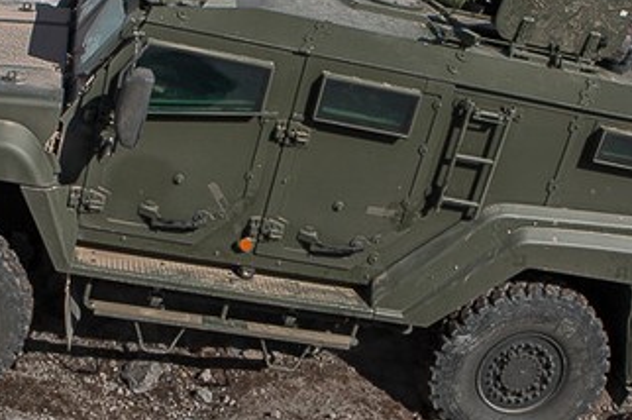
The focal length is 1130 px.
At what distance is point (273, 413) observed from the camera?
6.32 meters

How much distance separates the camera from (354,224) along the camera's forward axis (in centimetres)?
599

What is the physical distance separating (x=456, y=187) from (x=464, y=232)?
0.81ft

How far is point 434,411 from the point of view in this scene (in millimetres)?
6423

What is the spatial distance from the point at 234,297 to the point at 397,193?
1004 millimetres

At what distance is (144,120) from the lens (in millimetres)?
5266

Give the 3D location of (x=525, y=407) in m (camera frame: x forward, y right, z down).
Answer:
(6.49, 1.15, 1.09)

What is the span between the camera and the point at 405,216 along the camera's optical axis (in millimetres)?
6022

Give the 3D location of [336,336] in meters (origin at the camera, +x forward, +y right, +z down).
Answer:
(6.19, 0.11, 0.68)

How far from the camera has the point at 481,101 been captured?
5.81m

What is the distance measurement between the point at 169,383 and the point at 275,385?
0.61 meters

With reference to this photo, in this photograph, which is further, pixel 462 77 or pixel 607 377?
pixel 607 377

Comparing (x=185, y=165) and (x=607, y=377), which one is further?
(x=607, y=377)

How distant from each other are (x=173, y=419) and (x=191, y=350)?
1.86ft

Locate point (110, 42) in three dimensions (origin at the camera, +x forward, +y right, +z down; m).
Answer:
(5.43, -1.00, -0.82)

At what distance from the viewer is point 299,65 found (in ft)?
18.2

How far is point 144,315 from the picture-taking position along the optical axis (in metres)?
5.86

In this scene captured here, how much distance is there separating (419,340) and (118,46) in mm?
2680

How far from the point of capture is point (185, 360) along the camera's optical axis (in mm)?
6548

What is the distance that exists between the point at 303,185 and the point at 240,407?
136 centimetres
